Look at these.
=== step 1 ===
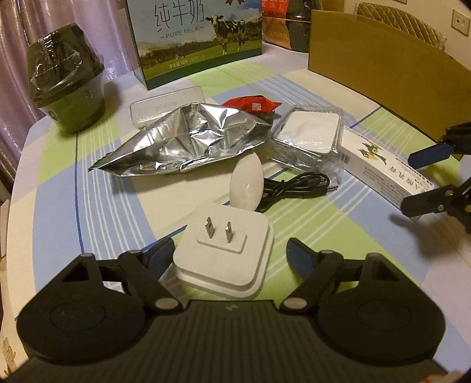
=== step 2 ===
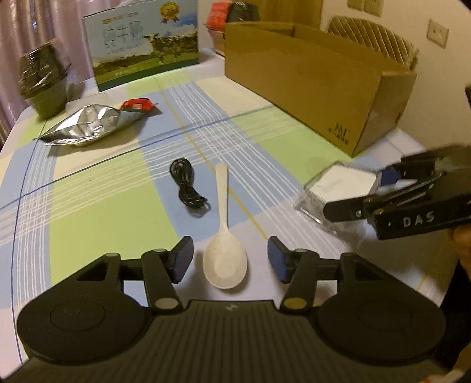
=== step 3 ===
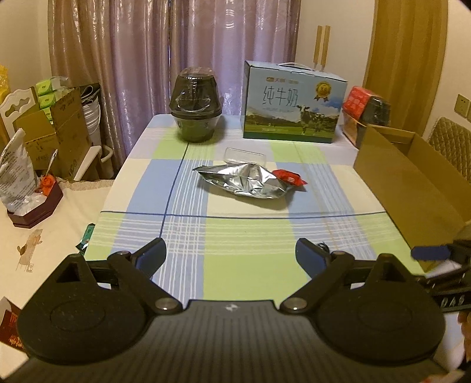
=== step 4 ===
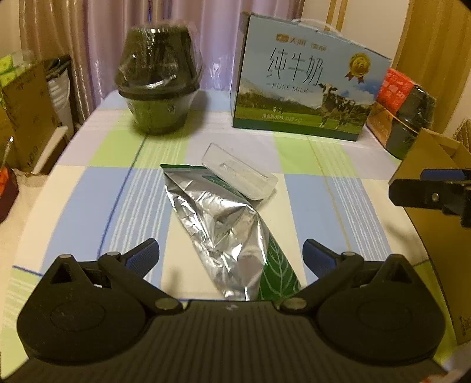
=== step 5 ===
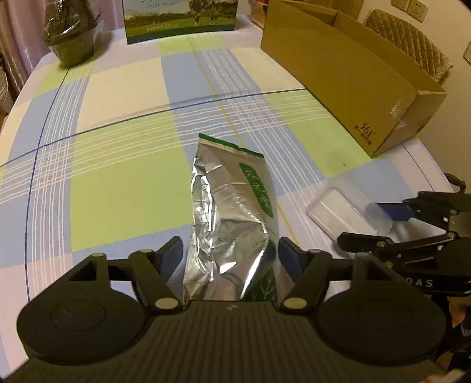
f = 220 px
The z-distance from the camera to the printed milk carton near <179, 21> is 39.2 cm.
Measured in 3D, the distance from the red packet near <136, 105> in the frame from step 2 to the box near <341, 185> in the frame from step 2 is 31.3 cm.
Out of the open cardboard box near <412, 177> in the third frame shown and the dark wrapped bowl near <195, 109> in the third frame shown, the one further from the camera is the dark wrapped bowl.
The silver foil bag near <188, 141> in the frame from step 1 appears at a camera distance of 20.0 cm.
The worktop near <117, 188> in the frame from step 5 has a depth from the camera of 21.4 cm.
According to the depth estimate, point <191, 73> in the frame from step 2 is 46.9 cm from the camera.
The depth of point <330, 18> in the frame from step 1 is 25.9 cm.
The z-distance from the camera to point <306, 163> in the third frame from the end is 51.5 cm.
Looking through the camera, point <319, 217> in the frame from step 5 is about 21.9 cm away.
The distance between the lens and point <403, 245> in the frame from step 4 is 24.3 cm.
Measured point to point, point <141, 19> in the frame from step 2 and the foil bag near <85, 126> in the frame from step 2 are 29.4 cm apart.
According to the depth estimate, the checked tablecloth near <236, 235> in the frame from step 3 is 34.1 cm from the camera.
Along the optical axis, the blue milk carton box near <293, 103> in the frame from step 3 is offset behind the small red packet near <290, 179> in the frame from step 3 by 10.7 cm.
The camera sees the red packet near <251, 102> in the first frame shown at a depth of 23.7 cm.
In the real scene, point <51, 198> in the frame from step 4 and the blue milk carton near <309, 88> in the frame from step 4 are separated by 42.7 cm, point to point.
